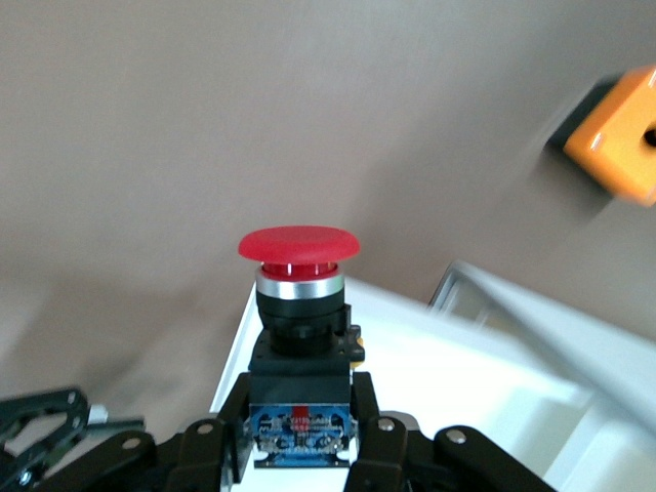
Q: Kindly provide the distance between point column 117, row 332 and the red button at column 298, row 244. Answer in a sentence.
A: As the crow flies, point column 117, row 332 to the red button at column 298, row 244 is 14.6 in.
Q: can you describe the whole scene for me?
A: a black gripper is holding a push button with a red mushroom-shaped top, a silver collar and a black body, with a blue circuit board visible just below it. behind it is a white open container on a plain greyish-beige surface. an orange and black box-like object is partly in view at the upper right.
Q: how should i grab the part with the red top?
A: grip it by the black body below the silver collar so you don't press the red cap.
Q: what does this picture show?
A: it shows a red mushroom-style push button between black gripper fingers, with a white container and part of an orange and black box behind it.
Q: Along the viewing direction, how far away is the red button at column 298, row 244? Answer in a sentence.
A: The picture puts the red button at column 298, row 244 at a depth of 5.0 in.
